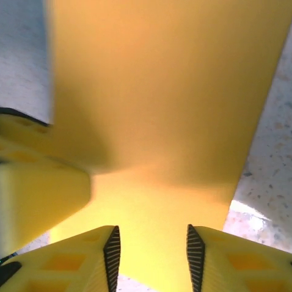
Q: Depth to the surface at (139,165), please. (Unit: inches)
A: roughly 4.8in
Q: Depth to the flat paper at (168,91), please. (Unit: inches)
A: roughly 4.2in
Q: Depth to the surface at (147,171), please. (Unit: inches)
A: roughly 4.8in
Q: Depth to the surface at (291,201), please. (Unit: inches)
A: roughly 3.5in
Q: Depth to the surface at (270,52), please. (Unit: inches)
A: roughly 3.3in
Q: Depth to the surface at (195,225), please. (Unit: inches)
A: roughly 4.7in
